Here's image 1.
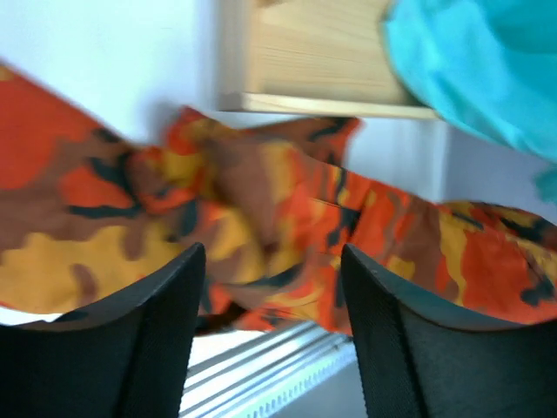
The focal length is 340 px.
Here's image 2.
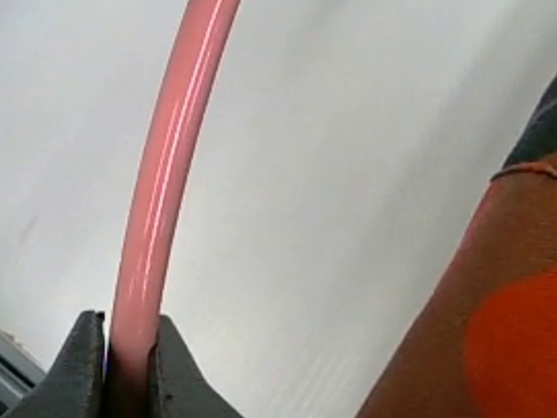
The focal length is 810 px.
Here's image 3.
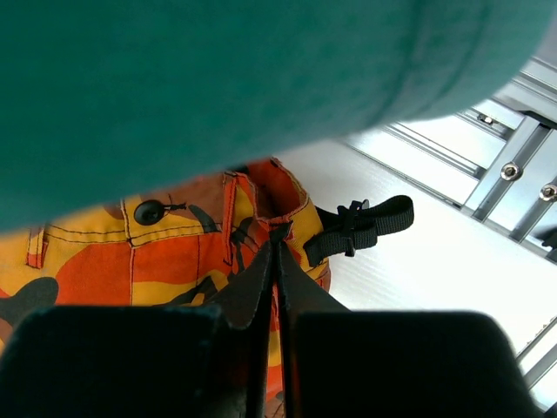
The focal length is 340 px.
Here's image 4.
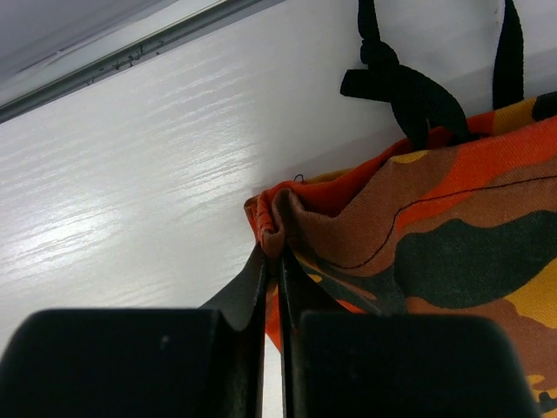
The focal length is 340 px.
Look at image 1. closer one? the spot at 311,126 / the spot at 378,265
The spot at 378,265

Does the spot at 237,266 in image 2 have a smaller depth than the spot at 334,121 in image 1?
Yes

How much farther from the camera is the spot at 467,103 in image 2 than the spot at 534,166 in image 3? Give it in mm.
139 mm

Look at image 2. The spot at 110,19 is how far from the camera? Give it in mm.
445 mm

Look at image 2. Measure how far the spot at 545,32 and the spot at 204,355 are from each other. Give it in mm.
201 mm

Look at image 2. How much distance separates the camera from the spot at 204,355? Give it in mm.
362 mm

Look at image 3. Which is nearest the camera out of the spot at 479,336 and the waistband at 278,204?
The spot at 479,336

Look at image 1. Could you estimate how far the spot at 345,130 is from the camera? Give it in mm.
457 mm

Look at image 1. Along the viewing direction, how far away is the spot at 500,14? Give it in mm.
550 mm

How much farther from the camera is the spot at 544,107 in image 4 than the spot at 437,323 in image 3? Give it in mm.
80 mm

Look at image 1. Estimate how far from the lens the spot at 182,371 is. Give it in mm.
115 mm

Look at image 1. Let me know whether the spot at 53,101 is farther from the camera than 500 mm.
No

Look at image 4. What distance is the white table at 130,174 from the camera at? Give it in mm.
148 mm

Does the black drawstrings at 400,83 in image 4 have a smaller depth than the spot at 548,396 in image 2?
Yes

